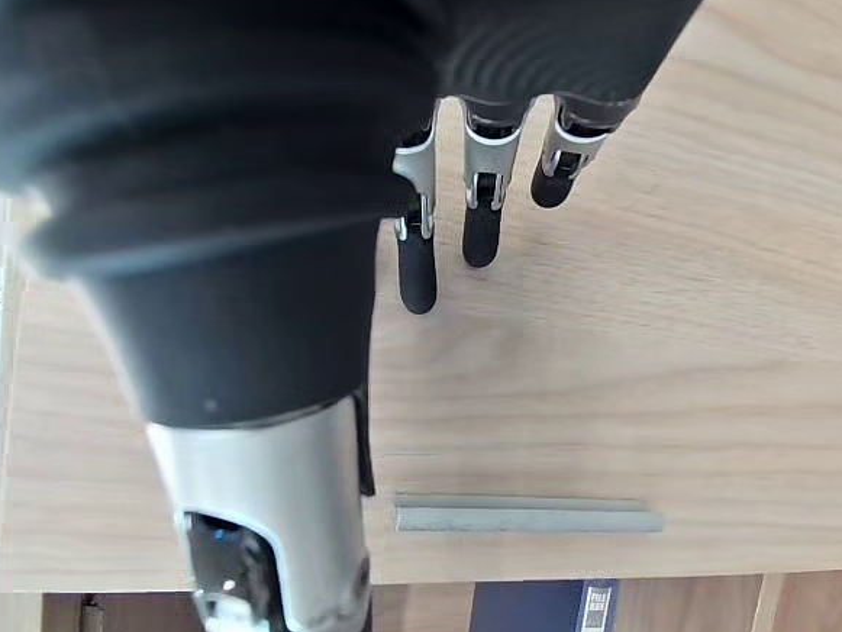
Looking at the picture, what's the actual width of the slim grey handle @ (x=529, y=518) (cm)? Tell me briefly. For the slim grey handle @ (x=529, y=518), the width is 1.5 cm.
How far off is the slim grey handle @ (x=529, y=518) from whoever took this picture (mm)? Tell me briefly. In camera coordinates, the slim grey handle @ (x=529, y=518) has a depth of 200 mm.
